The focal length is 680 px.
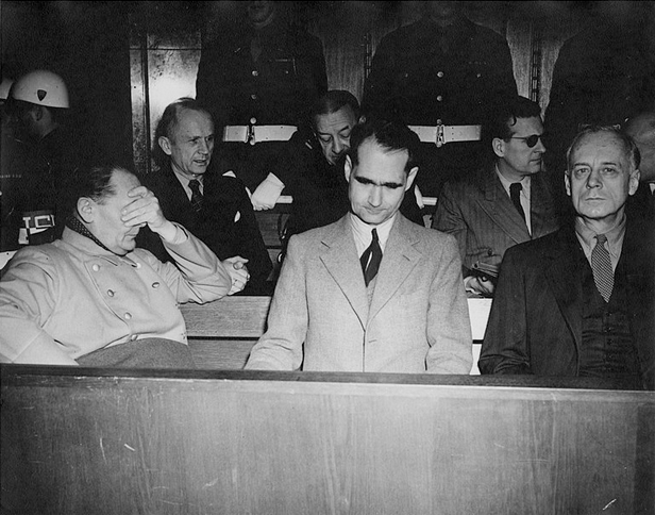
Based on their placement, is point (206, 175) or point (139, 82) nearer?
point (206, 175)

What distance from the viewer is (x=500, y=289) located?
72.3 inches

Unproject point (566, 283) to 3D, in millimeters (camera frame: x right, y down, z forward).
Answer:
(637, 69, 1824)

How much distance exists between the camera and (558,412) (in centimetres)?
119

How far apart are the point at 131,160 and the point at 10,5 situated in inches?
41.4

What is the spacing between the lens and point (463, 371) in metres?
1.67

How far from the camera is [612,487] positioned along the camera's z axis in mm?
1200

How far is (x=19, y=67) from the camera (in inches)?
136

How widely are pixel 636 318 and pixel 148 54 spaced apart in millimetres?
3305

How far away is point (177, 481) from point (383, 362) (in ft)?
2.12

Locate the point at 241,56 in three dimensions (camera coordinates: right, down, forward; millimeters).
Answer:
(-467, -1094, 3732)

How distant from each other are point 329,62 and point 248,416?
328cm

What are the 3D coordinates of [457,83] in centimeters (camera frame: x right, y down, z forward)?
(69, -92, 360)

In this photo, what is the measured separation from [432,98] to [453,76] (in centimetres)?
16

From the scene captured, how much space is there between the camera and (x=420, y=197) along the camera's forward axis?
317cm

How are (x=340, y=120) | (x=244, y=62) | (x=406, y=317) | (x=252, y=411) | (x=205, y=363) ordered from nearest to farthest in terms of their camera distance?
(x=252, y=411), (x=406, y=317), (x=205, y=363), (x=340, y=120), (x=244, y=62)

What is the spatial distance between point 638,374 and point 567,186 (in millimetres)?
538

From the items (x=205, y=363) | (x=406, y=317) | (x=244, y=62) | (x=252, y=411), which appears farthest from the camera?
(x=244, y=62)

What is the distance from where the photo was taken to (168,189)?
2.73 metres

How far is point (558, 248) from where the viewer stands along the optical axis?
6.09 ft

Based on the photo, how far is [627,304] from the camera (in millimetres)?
1808

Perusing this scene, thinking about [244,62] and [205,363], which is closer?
[205,363]

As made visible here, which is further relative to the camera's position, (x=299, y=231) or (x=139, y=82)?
(x=139, y=82)
